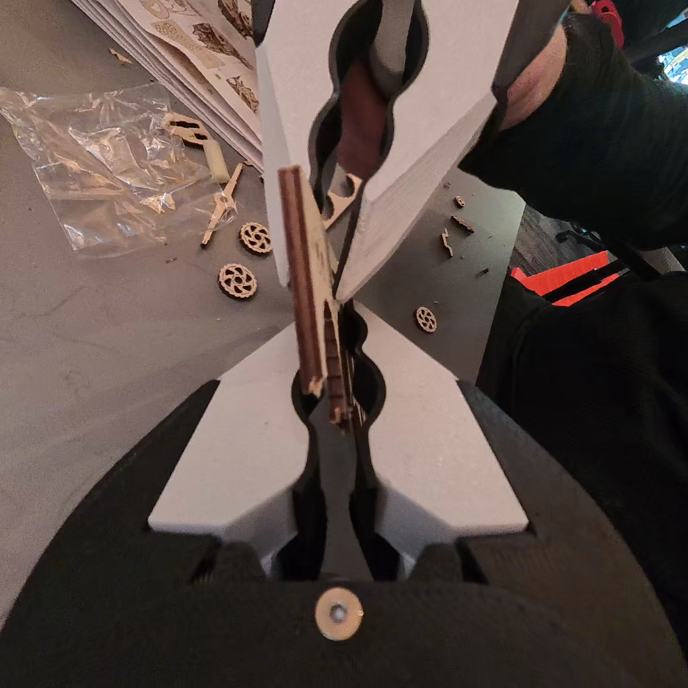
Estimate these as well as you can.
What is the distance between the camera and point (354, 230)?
~95 millimetres
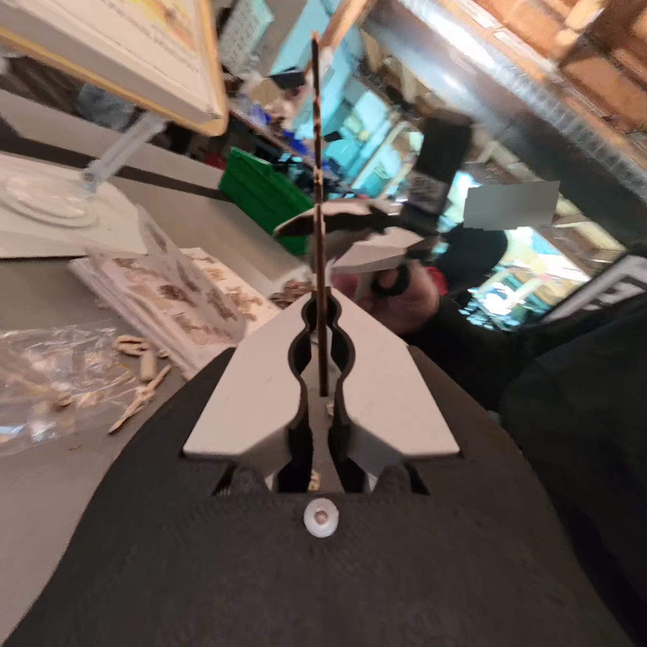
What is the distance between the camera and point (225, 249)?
~503 millimetres
